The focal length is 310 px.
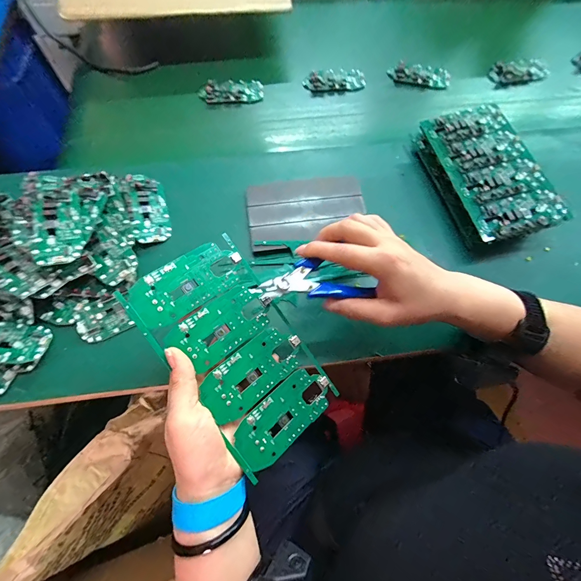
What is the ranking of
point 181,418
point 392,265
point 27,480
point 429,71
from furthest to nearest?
1. point 27,480
2. point 429,71
3. point 392,265
4. point 181,418

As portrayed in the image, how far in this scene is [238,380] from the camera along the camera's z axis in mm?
267

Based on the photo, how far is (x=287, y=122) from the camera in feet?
1.578

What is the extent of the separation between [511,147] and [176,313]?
444 millimetres

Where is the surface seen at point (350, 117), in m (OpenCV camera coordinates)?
(0.094, -0.268, 0.482)

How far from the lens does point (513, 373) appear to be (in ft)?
1.073

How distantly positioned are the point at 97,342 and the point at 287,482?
299mm

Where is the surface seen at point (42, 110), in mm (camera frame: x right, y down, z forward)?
(-511, -370, 638)

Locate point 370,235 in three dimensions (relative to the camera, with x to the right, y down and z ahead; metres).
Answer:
(0.070, -0.048, 0.271)

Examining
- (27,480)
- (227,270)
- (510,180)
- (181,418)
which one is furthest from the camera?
(27,480)

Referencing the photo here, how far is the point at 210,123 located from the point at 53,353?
0.400 metres

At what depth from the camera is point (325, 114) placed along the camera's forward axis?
0.477 metres

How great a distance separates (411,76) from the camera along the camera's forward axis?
19.82 inches

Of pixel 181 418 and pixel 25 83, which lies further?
pixel 25 83

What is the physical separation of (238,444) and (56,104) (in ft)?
2.699

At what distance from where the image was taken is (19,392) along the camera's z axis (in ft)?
1.035

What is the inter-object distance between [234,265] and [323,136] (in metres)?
0.282

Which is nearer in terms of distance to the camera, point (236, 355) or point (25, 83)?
point (236, 355)

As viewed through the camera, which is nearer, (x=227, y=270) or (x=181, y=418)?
(x=181, y=418)

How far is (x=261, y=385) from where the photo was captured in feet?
0.901

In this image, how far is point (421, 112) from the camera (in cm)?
51.9

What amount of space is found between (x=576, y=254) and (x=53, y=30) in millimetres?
978

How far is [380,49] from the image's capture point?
663mm
